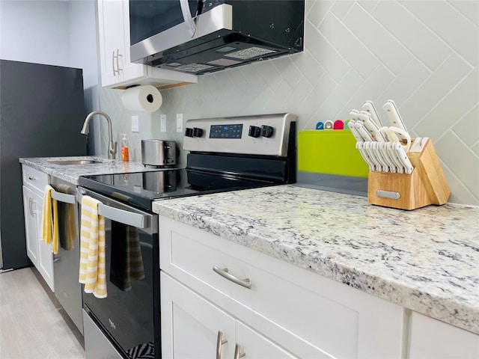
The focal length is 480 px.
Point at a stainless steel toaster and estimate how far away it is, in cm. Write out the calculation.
Location: (159, 152)
Edge pixels: (141, 151), (176, 154)
Size in the image = √((176 - 141)² + (154 - 151)²) = 35 px
Real size ≈ 16.4 cm
Distance = focal length × real size / size in the image = 480 × 16.4 / 35 = 224.9 cm
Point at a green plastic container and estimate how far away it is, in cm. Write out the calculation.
Location: (330, 152)
Edge pixels: (298, 143), (367, 164)
Size in the image = √((367 - 298)² + (164 - 143)²) = 72 px
Real size ≈ 22.7 cm
Distance = focal length × real size / size in the image = 480 × 22.7 / 72 = 151.3 cm
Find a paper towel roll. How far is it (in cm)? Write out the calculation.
Location: (142, 99)
Edge pixels: (121, 98), (162, 99)
Size in the image = √((162 - 121)² + (99 - 98)²) = 41 px
Real size ≈ 20.0 cm
Distance = focal length × real size / size in the image = 480 × 20.0 / 41 = 234.1 cm
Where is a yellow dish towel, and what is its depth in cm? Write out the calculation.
Location: (92, 249)
Edge pixels: (89, 196), (95, 296)
Size in the image = √((95 - 89)² + (296 - 196)²) = 100 px
Real size ≈ 33.6 cm
Distance = focal length × real size / size in the image = 480 × 33.6 / 100 = 161.3 cm
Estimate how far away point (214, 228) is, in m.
1.14
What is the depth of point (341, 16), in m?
1.52
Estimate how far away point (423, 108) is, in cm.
135.6
